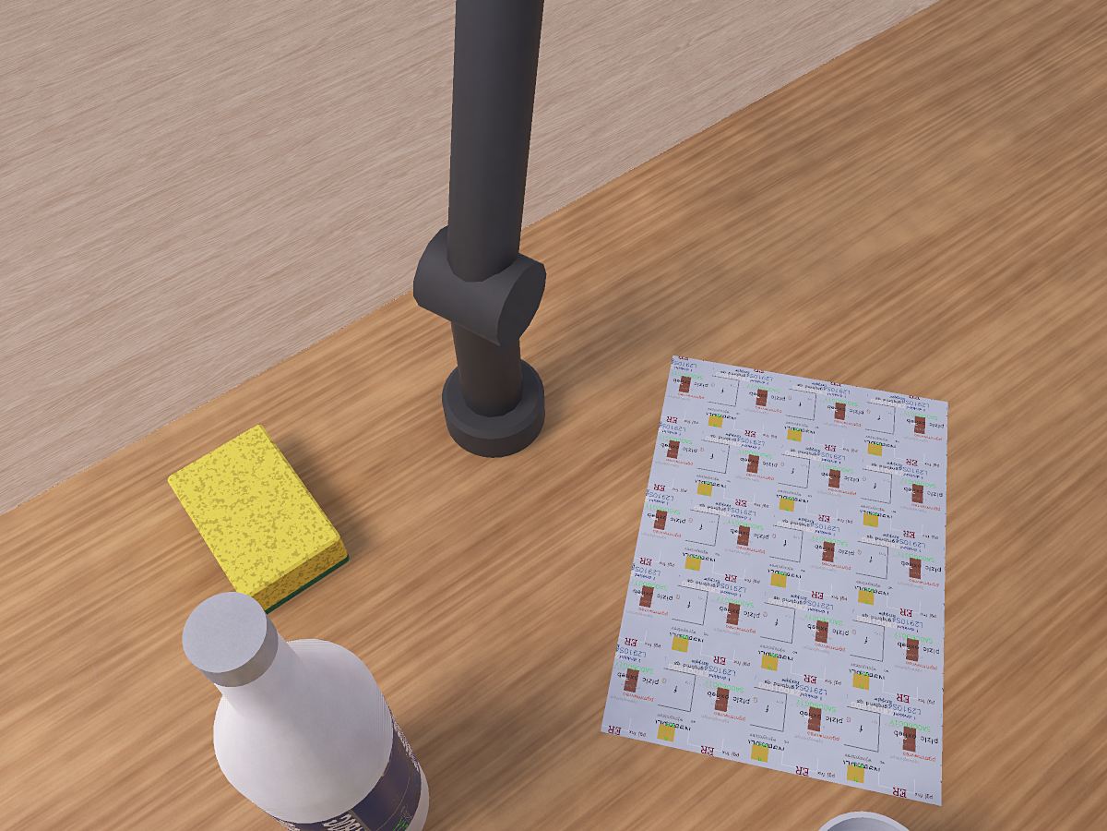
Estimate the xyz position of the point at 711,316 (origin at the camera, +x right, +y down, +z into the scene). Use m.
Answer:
(0.127, -0.080, 0.811)

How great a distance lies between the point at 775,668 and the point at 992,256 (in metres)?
0.412

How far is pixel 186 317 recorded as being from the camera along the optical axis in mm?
1736

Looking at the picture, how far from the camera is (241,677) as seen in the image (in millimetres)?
362

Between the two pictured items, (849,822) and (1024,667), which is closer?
(849,822)

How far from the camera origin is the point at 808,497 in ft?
2.372

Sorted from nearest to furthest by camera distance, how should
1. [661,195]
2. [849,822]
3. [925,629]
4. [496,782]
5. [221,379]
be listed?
1. [849,822]
2. [496,782]
3. [925,629]
4. [661,195]
5. [221,379]

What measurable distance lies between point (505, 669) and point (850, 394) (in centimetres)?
33.4

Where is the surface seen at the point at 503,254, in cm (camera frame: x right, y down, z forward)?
(-2.9, -9.4, 59.0)

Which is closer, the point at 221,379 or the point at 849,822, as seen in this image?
the point at 849,822

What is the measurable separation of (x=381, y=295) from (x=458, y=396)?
3.509 ft

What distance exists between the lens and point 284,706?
0.401m

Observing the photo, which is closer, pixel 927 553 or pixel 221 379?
pixel 927 553

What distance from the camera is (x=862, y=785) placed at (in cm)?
61.8

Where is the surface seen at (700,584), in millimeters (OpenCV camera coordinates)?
(100, 116, 689)

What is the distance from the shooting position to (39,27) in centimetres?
215.5

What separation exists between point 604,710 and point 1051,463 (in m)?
0.375

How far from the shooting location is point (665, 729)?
0.637 m

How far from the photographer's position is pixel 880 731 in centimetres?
63.5

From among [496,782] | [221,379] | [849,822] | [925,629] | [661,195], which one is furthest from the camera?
[221,379]

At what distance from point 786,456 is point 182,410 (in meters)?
1.183

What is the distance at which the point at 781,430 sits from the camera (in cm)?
75.3

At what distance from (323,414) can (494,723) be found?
0.887 ft
